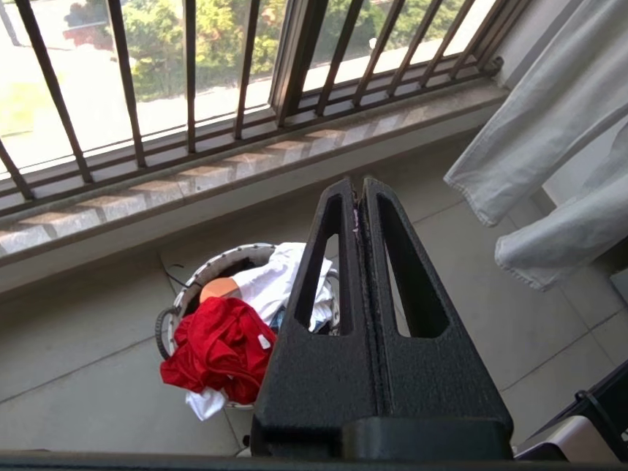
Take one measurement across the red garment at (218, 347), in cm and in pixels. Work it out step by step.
Real size ≈ 18.5 cm
Edges: (207, 386), (235, 297)
Size in pixels = √((235 − 207)² + (386 − 297)²) = 93 px
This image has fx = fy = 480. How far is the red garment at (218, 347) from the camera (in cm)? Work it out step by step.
Distance = focal length × real size / size in pixels = 480 × 18.5 / 93 = 95.5 cm
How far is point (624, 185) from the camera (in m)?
0.834
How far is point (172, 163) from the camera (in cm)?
122.2
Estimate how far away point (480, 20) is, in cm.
151.7
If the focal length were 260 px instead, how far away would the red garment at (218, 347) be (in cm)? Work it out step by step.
Distance = focal length × real size / size in pixels = 260 × 18.5 / 93 = 51.7 cm
